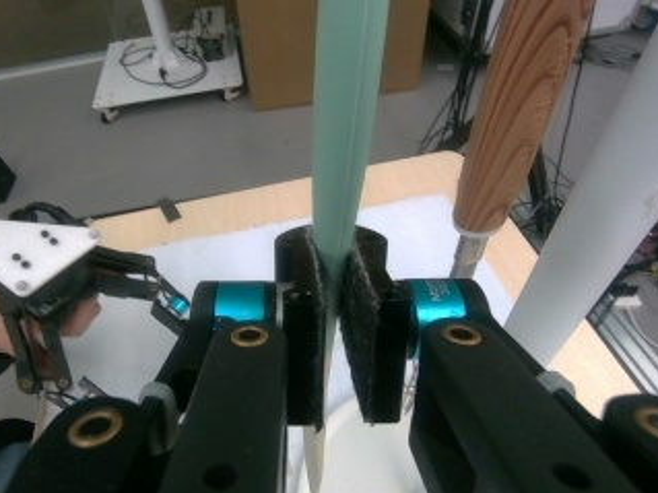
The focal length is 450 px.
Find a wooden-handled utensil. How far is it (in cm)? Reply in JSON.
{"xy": [520, 114], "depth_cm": 12.4}
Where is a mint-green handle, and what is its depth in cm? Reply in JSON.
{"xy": [347, 124], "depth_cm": 7.9}
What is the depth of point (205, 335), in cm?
8.0
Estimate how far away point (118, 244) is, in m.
0.619
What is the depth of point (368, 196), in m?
0.630
